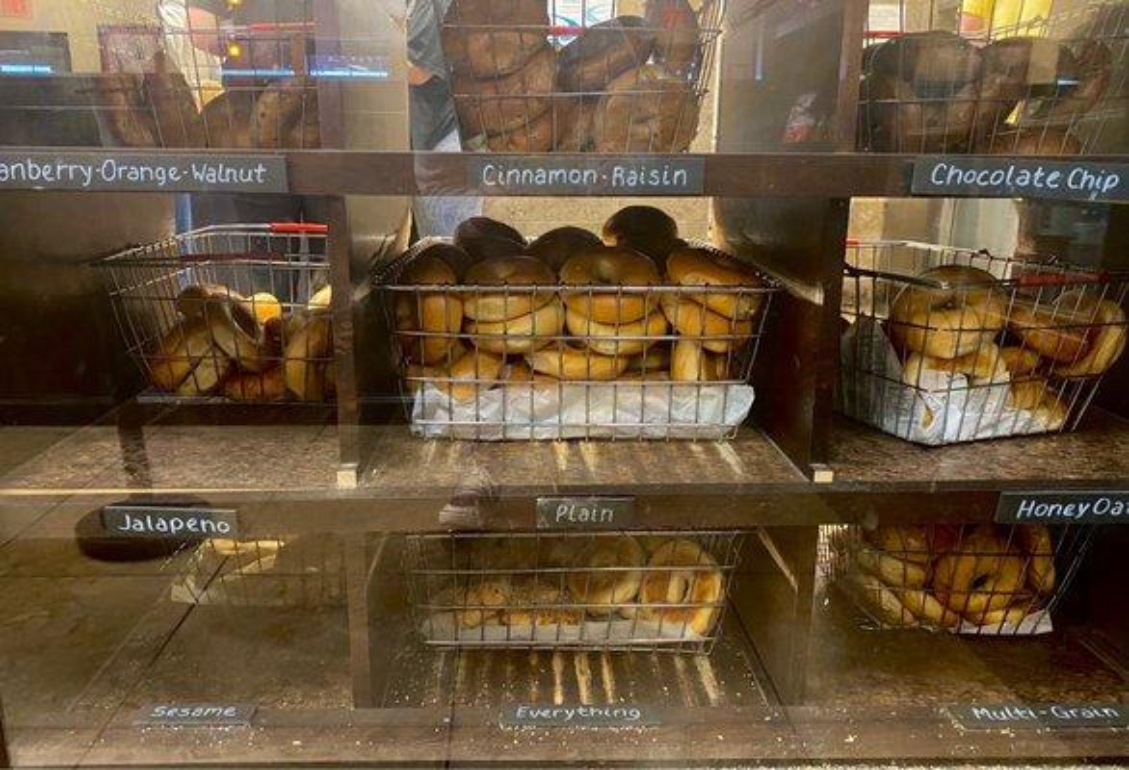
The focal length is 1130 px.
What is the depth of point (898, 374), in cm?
125.0
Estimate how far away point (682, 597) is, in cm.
132.1
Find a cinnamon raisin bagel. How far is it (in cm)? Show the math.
Position in the image: (646, 112)
Opposite edges: (592, 126), (698, 101)
Size in the image = √((698 − 592)² + (126 − 101)²) = 109 px
True size ≈ 11.1 cm
Distance = focal length × true size ÷ size in the image = 1130 × 11.1 ÷ 109 = 115.1 cm
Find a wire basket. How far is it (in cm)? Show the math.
Position in the image: (571, 359)
Opposite edges: (393, 355), (752, 366)
Size in the image = √((752 − 393)² + (366 − 355)²) = 359 px
True size ≈ 39.0 cm
Distance = focal length × true size ÷ size in the image = 1130 × 39.0 ÷ 359 = 122.8 cm
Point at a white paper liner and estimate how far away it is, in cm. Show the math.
Position in the image: (582, 412)
Opposite edges: (413, 416), (752, 405)
Size in the image = √((752 − 413)² + (416 − 405)²) = 339 px
True size ≈ 36.9 cm
Distance = focal length × true size ÷ size in the image = 1130 × 36.9 ÷ 339 = 123.0 cm
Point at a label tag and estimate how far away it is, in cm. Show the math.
Position in the image: (586, 176)
Opposite edges: (469, 172), (704, 176)
Size in the image = √((704 − 469)² + (176 − 172)²) = 235 px
True size ≈ 21.5 cm
Distance = focal length × true size ÷ size in the image = 1130 × 21.5 ÷ 235 = 103.4 cm
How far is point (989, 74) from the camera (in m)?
1.149
